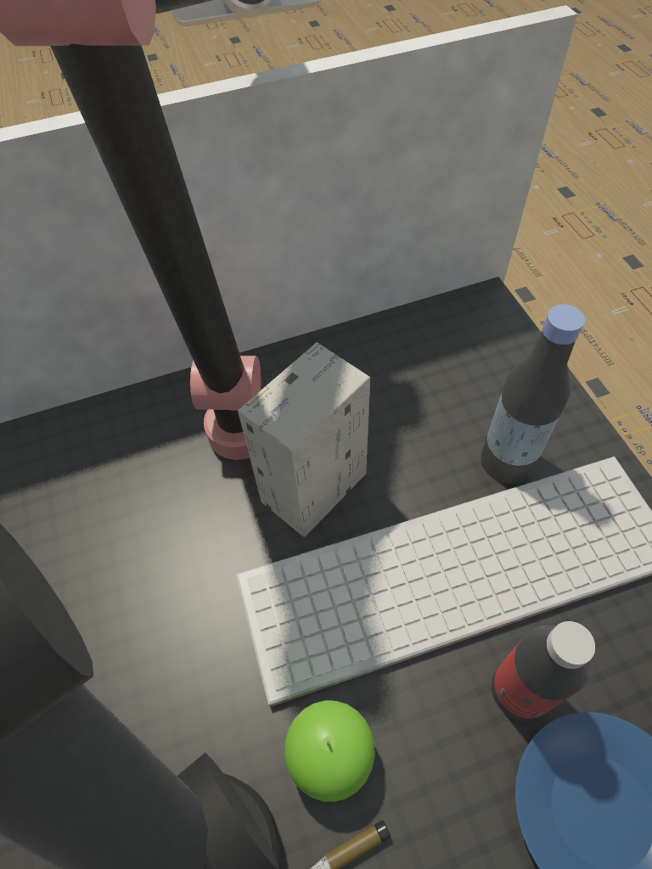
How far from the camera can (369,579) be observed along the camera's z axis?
619mm

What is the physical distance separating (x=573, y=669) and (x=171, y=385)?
1.813 feet

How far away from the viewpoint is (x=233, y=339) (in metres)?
0.581

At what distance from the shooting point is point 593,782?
0.527 m

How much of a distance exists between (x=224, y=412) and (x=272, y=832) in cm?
38.7

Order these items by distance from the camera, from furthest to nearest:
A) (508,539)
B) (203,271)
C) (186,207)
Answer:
(508,539), (203,271), (186,207)

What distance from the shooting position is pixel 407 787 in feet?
1.751

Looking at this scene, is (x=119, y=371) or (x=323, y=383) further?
(x=119, y=371)

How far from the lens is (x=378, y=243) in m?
0.745

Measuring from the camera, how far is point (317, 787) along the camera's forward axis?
48.6cm

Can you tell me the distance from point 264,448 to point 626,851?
1.455ft

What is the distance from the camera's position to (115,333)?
714 millimetres

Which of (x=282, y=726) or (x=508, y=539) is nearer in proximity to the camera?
(x=282, y=726)

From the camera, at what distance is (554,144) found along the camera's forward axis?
7.761 ft

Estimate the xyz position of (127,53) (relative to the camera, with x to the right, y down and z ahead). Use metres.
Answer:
(-0.101, -0.194, 0.317)

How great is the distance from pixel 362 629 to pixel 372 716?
0.077 meters

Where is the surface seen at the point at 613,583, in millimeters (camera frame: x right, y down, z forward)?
(283, 147, 612)
